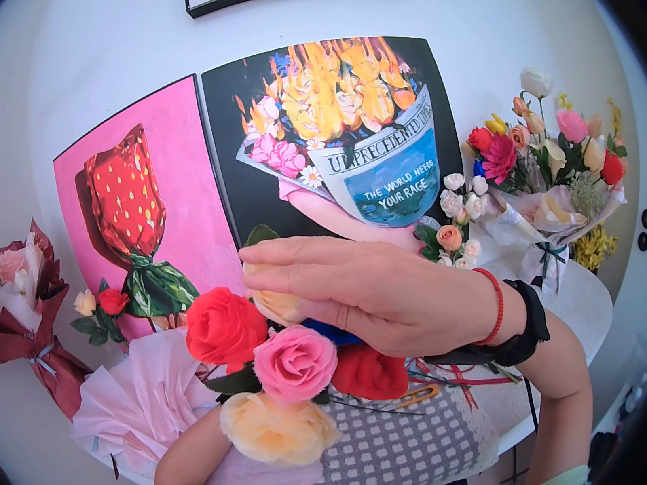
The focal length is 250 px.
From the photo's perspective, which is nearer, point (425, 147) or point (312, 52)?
point (312, 52)

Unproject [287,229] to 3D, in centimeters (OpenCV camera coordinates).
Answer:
(-6.6, -2.3, 44.7)

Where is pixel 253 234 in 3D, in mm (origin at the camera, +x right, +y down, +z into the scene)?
(-53, -6, 182)

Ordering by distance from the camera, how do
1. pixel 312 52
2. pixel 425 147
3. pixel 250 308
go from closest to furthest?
1. pixel 250 308
2. pixel 312 52
3. pixel 425 147

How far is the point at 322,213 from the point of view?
0.437 metres

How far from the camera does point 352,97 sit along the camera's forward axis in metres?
0.381

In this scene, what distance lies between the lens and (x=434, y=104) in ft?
1.295

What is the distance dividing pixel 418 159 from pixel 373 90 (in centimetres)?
15.1

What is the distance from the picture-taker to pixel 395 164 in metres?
0.419

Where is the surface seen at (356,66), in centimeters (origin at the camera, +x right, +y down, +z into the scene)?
(6.6, -31.6, 36.4)

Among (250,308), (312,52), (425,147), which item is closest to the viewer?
(250,308)

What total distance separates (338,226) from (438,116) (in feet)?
0.968

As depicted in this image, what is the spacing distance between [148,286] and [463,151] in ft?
2.427

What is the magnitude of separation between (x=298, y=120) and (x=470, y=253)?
38.1 centimetres

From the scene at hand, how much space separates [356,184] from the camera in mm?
426

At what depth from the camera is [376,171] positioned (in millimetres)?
422

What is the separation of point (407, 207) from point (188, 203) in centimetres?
40.7

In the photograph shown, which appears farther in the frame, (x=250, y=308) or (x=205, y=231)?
(x=205, y=231)

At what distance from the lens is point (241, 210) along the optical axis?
16.80 inches

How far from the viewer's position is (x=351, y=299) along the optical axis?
11.3cm

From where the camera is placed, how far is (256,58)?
0.346 metres

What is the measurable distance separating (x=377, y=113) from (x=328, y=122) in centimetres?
9.1
